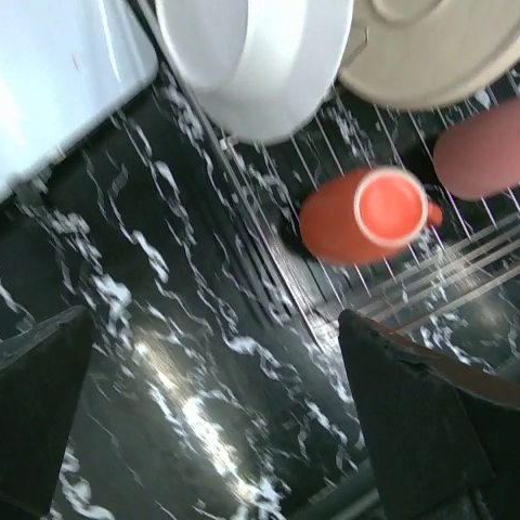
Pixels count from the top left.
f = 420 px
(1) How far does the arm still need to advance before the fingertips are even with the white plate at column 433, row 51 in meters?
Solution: 0.261
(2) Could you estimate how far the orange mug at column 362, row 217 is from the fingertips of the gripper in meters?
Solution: 0.196
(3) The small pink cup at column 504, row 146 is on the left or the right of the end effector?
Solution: right
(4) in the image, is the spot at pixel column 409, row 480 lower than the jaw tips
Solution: Yes
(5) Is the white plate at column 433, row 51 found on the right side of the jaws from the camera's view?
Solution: Yes
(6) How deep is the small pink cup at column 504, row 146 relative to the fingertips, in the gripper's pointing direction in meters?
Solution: 0.210
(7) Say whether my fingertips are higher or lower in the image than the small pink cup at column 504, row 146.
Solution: Lower
